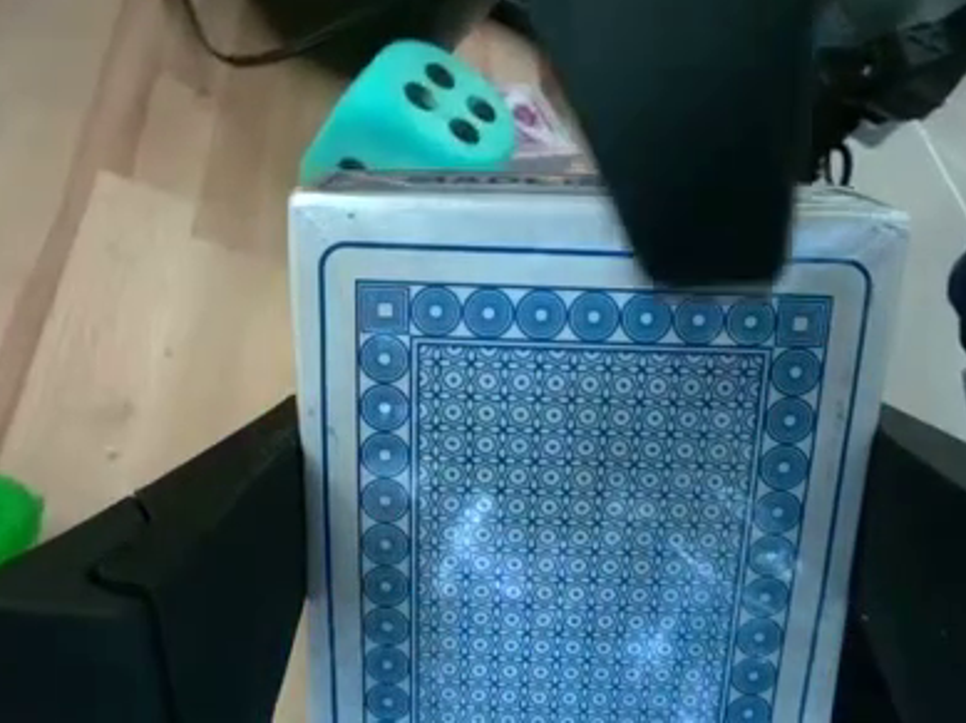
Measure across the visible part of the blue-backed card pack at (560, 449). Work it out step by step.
True size ≈ 6.4 cm
Opposite edges: (304, 449), (870, 449)
Apparent size = 870 - 304 = 566 px
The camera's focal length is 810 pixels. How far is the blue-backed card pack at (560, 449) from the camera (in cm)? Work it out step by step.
Depth = focal length * true size / apparent size = 810 * 6.4 / 566 = 9.2 cm
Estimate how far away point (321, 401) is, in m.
0.088
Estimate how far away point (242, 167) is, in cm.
39.8
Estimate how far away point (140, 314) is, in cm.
32.4
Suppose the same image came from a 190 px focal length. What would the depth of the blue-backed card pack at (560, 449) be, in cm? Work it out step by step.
Depth = focal length * true size / apparent size = 190 * 6.4 / 566 = 2.1 cm
